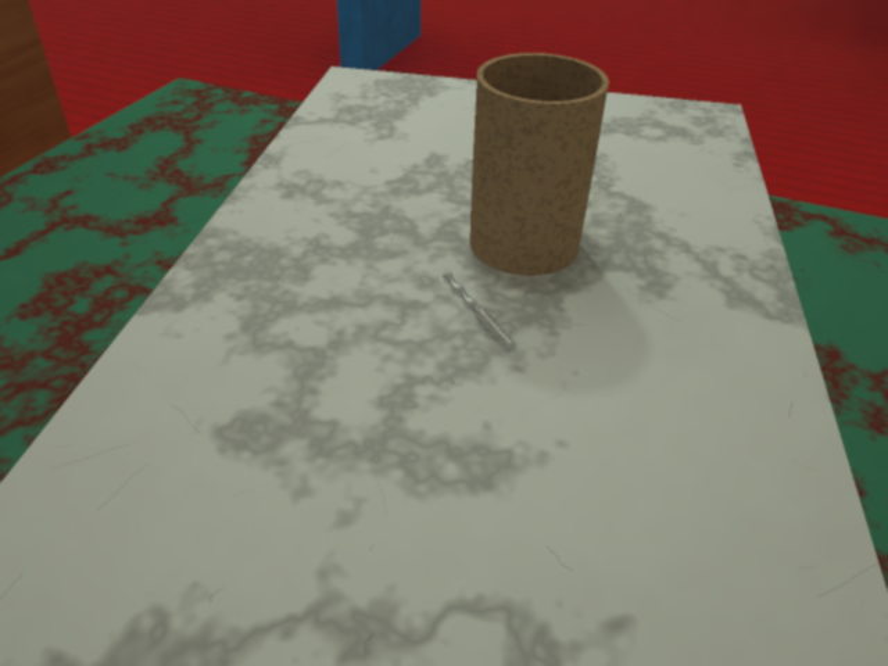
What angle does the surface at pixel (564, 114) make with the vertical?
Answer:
about 0°
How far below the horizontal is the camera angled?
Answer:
about 40°
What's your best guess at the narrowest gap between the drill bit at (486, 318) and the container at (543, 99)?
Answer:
about 2.5 centimetres
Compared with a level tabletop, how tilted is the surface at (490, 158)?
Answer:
about 90°
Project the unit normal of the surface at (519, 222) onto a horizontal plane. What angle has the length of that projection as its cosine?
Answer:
about 1°
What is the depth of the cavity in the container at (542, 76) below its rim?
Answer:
about 10.3 centimetres
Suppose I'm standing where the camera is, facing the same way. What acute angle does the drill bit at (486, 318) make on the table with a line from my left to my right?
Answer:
about 62°
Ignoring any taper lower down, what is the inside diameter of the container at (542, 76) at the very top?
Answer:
about 6.3 centimetres
